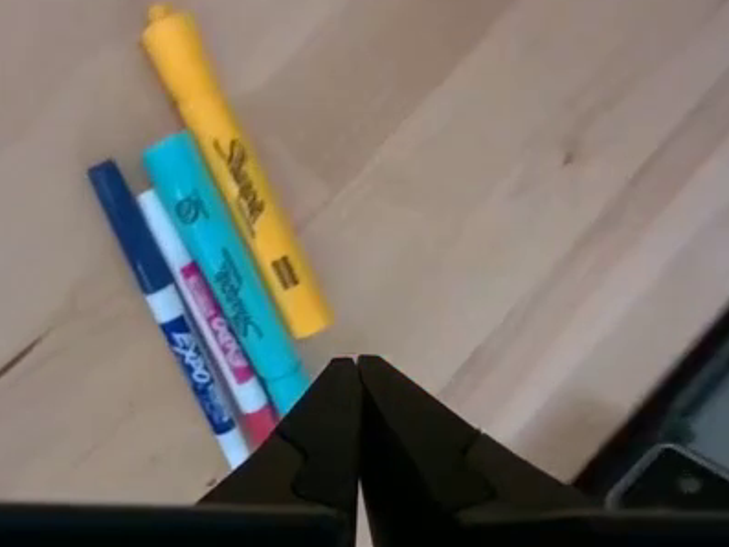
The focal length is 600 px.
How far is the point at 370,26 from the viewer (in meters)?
0.222

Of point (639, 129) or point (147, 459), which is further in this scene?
point (639, 129)

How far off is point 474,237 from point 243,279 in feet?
0.339

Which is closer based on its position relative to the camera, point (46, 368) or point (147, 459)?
point (46, 368)

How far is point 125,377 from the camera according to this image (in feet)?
0.679

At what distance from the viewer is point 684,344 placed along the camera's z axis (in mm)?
316

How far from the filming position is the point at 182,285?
0.201 metres

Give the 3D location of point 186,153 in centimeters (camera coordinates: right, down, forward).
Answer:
(-5.8, -3.9, 18.8)

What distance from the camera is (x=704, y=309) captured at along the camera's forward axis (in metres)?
0.317

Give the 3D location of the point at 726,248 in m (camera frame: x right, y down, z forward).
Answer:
(0.174, -0.012, 0.315)

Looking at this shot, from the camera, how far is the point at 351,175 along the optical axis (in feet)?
0.751

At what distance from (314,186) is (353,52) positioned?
0.051 m

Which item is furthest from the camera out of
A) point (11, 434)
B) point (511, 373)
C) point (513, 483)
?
point (511, 373)

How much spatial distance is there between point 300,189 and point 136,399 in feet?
0.324

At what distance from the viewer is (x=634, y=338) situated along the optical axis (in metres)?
0.302

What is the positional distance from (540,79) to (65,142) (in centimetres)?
18.7

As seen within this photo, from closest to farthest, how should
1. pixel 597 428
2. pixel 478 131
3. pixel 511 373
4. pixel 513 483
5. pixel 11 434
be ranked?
1. pixel 513 483
2. pixel 11 434
3. pixel 478 131
4. pixel 511 373
5. pixel 597 428

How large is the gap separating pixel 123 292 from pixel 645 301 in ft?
0.780

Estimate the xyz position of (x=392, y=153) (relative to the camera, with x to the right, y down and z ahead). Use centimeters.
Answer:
(1.0, -4.6, 23.4)

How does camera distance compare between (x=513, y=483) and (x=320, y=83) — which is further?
(x=320, y=83)

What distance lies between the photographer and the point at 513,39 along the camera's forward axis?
9.70 inches

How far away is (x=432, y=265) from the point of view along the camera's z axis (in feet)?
0.821

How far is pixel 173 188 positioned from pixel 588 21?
18.5cm
